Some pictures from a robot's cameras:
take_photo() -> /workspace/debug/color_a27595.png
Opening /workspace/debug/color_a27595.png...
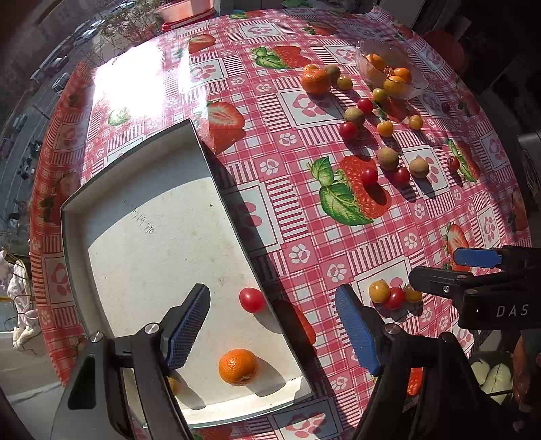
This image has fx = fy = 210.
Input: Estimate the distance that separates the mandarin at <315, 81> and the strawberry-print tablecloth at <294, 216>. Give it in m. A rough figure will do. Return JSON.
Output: {"value_m": 0.17}
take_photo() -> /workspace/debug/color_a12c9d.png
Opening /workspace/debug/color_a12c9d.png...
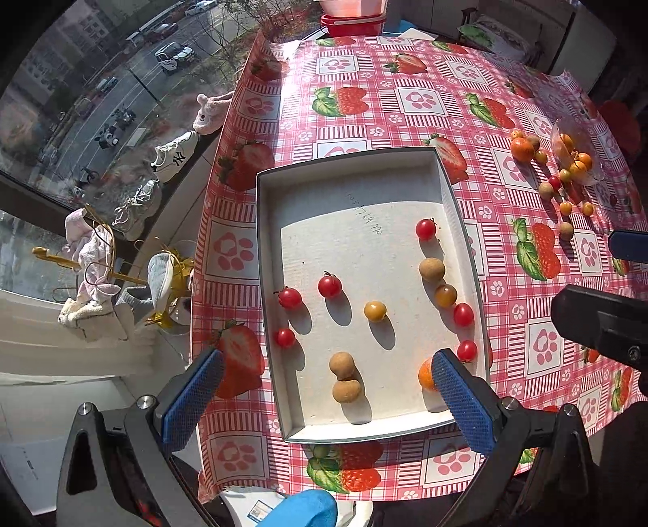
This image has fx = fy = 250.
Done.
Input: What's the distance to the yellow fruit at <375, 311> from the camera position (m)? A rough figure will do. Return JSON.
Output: {"value_m": 0.23}
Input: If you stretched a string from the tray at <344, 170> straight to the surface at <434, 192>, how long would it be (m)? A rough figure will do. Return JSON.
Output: {"value_m": 0.11}
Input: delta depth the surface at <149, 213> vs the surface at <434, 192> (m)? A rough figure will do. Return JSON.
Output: {"value_m": 0.51}
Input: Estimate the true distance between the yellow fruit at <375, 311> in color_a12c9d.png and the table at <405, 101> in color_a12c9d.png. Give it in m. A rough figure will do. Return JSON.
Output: {"value_m": 0.32}
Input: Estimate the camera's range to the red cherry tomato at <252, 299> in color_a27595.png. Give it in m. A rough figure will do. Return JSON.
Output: {"value_m": 0.17}
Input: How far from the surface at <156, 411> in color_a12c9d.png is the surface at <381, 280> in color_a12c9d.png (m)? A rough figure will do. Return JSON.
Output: {"value_m": 0.22}
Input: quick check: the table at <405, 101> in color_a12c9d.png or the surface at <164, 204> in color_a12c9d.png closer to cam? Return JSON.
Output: {"value": "table at <405, 101> in color_a12c9d.png"}
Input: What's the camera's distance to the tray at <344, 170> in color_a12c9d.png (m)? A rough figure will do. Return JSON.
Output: {"value_m": 0.27}
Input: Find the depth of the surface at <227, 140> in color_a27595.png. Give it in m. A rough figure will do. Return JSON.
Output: {"value_m": 0.21}
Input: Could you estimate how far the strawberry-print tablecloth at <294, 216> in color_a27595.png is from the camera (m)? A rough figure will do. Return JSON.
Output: {"value_m": 0.20}
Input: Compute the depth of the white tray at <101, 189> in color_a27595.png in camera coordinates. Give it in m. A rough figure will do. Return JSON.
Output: {"value_m": 0.18}
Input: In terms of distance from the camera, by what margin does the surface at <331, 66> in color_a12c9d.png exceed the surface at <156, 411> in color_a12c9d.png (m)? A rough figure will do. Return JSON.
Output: {"value_m": 0.27}
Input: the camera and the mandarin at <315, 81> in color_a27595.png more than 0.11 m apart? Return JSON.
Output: {"value": true}
